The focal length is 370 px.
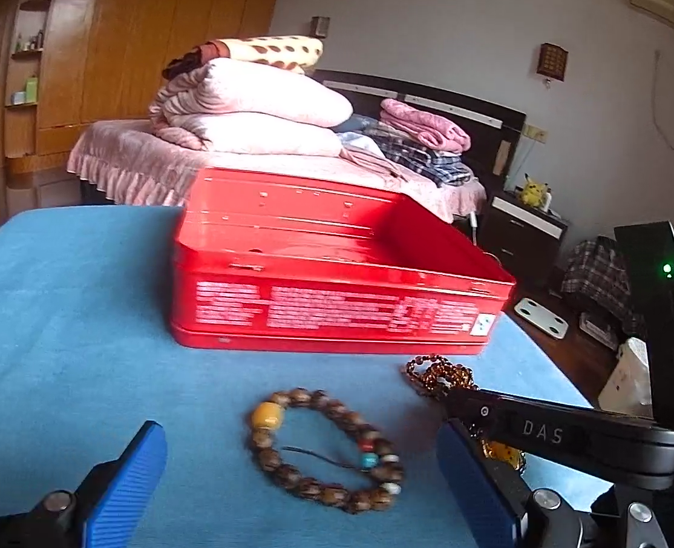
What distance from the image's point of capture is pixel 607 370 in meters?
1.459

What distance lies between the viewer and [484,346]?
0.956 feet

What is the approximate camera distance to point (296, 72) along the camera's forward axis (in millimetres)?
1257

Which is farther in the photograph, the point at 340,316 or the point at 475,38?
the point at 475,38

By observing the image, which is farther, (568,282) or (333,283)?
(568,282)

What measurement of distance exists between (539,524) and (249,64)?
129.2cm

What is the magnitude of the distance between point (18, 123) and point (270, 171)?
2970mm

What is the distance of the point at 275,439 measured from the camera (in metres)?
0.173

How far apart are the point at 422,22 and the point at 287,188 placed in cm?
291.8

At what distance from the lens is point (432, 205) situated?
5.927 ft

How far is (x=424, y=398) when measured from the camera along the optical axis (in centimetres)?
22.9

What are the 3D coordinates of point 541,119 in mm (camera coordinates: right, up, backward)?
(1404, 1087, -2112)

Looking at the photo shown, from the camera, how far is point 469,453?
86 millimetres

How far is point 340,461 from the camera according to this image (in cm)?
17.0

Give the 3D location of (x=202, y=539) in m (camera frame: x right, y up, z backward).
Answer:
(-0.053, -0.106, -0.114)

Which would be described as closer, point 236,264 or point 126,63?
point 236,264

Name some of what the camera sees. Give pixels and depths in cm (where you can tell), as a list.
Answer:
- blue cloth-covered table (17, 344): 17.3 cm
- brown wooden bead bracelet (326, 450)

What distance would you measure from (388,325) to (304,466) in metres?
0.118
